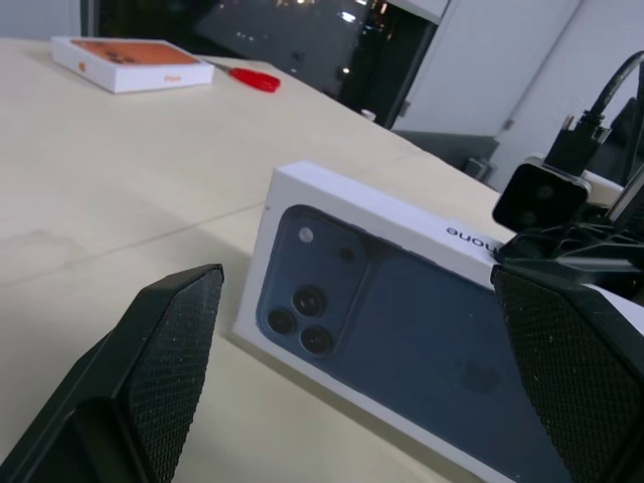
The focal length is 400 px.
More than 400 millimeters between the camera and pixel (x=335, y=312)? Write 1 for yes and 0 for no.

0

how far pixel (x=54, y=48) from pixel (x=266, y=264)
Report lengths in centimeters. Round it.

45 centimeters

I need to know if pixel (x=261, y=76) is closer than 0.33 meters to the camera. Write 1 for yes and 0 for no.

0

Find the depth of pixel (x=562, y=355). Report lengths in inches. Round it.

3 inches

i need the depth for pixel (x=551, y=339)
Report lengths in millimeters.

77 millimeters

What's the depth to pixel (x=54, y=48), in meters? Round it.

0.45 meters

